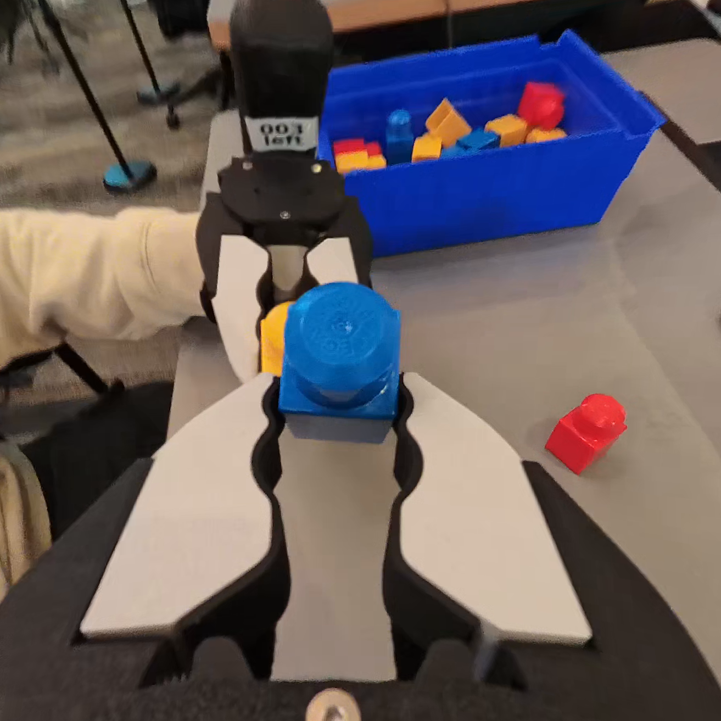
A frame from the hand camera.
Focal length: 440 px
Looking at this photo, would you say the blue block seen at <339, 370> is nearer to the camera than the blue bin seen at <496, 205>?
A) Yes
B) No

A)

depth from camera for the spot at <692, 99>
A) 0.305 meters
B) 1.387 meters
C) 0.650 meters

C)

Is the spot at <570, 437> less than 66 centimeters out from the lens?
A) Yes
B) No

A)

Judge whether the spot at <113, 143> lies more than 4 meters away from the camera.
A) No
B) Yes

A)

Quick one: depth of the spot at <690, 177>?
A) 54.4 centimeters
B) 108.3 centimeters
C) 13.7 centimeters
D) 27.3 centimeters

A)

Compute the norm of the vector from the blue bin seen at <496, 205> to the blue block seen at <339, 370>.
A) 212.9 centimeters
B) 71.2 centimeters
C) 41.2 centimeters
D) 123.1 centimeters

C)

